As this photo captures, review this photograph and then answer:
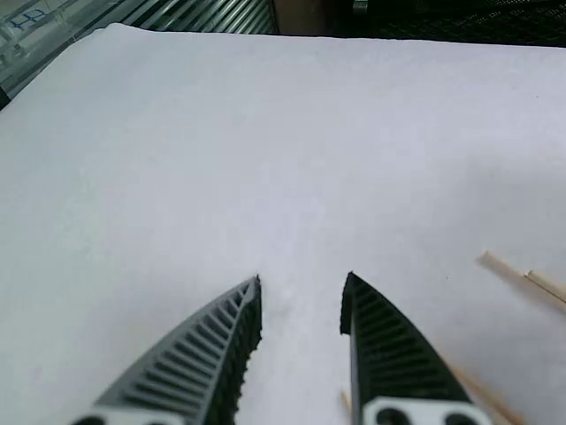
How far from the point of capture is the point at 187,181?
0.34 meters

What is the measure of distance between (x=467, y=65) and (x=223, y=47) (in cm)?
27.1

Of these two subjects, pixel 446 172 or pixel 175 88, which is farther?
pixel 175 88

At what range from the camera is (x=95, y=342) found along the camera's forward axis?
9.93 inches

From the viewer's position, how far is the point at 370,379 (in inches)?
3.55

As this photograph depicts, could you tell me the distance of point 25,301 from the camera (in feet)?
0.92

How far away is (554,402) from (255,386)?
0.15 meters

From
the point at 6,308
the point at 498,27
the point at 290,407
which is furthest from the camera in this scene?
the point at 498,27

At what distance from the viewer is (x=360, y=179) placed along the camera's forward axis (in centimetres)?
30.6

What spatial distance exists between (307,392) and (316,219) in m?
0.12

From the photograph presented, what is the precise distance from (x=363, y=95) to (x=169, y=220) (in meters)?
0.21

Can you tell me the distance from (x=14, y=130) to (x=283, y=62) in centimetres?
29.6

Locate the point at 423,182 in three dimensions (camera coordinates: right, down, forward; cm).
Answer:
(10.2, -2.3, 29.4)

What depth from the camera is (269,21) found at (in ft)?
3.34

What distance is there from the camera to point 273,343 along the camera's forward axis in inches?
9.16

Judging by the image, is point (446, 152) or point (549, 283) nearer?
point (549, 283)

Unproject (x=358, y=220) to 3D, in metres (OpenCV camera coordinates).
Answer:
(0.053, 0.005, 0.280)

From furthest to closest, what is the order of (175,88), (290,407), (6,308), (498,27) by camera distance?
(498,27)
(175,88)
(6,308)
(290,407)

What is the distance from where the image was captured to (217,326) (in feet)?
0.34

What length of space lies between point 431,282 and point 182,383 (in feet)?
0.63

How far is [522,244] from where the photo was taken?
9.82 inches

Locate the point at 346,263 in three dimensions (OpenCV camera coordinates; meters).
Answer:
(0.041, 0.032, 0.260)

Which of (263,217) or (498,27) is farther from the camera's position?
(498,27)
